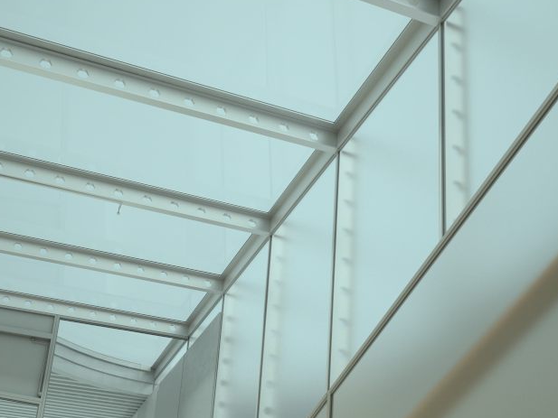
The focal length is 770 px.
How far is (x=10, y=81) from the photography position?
7.21m

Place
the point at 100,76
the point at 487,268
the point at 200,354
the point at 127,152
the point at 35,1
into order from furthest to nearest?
1. the point at 200,354
2. the point at 127,152
3. the point at 100,76
4. the point at 35,1
5. the point at 487,268

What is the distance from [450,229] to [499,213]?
7.2 inches

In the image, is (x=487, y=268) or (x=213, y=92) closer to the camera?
(x=487, y=268)

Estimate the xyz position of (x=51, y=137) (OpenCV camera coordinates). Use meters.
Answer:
(-2.19, -0.65, 7.87)

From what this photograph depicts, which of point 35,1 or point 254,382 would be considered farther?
point 254,382

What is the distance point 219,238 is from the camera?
9505 millimetres

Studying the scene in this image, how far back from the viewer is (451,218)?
5190 mm

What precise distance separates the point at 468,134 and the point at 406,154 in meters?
0.85

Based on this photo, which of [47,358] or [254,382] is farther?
[47,358]

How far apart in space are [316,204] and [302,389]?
1917 millimetres

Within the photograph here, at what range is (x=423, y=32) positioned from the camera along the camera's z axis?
645 cm

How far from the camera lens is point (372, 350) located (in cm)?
214

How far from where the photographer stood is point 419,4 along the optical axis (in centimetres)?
623

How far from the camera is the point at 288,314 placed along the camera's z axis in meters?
7.69

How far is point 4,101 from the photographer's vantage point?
7430 millimetres

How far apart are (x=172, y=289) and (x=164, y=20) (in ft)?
16.0

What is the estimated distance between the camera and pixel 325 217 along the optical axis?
745cm

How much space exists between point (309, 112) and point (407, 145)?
1.54m

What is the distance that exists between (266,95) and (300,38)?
73cm

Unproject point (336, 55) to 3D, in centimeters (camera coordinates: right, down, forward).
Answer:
(48, -120, 688)

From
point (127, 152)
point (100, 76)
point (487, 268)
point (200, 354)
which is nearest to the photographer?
point (487, 268)

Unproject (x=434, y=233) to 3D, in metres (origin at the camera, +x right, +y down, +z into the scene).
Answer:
(1.05, 0.17, 5.35)
